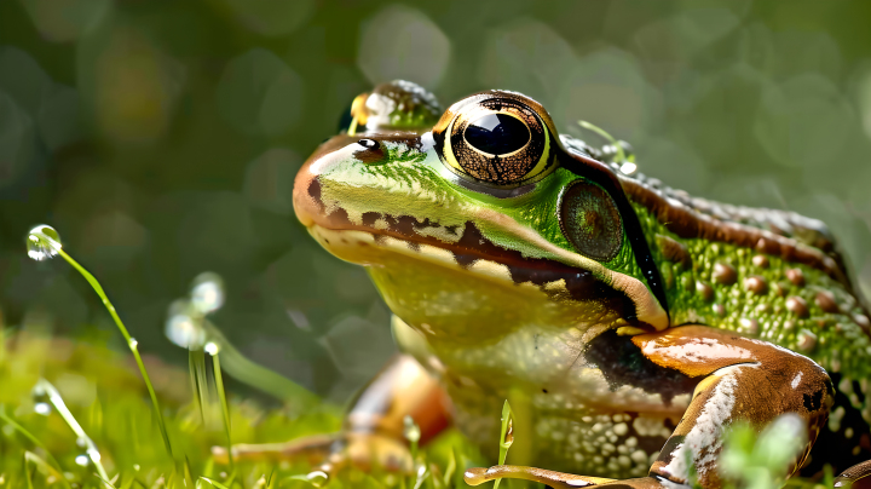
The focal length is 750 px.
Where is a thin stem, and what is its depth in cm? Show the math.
Position in the image: (123, 332)
Opposite edges: (39, 233), (172, 458)
Apparent size = √((172 − 39)² + (458 − 233)²) = 261 px
Physical size ≈ 2.2 cm
Depth = focal length × physical size ÷ apparent size = 750 × 2.2 ÷ 261 = 6.3 cm
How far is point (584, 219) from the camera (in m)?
0.065
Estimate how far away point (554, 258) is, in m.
0.062
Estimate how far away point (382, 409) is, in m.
0.091
